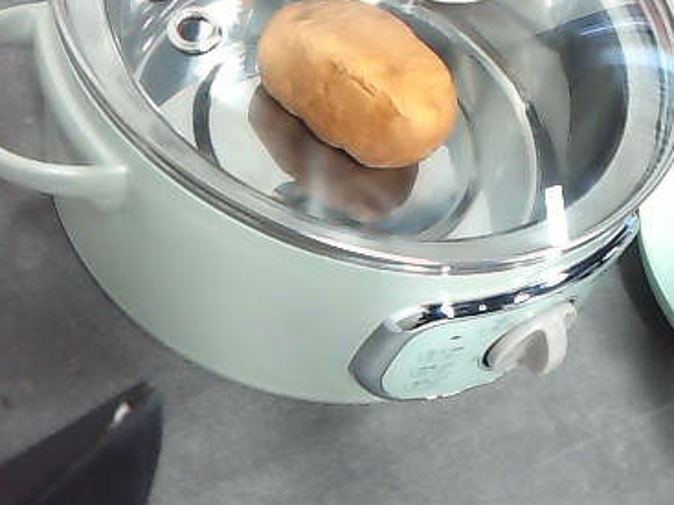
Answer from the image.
Is point (114,494) at less than 5 cm from the camera? Yes or no? No
What's the straight distance from point (542,412) over to point (114,494)? 31.0 cm
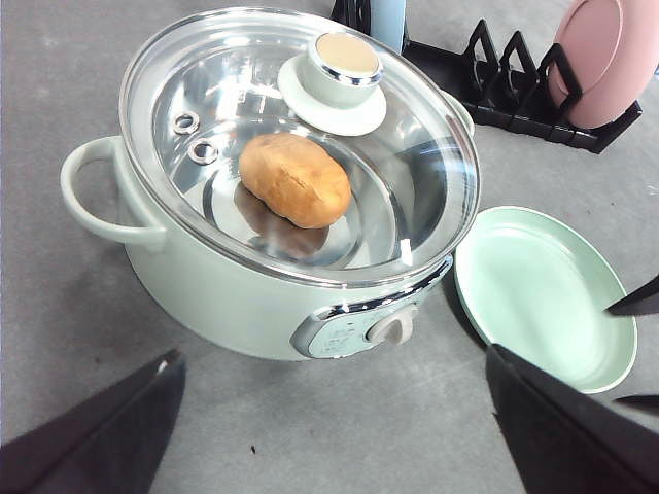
Is point (573,360) at less than 70 cm from the camera? Yes or no? Yes
What's the straight distance from point (20,266) over to point (216,45)? 21.7 cm
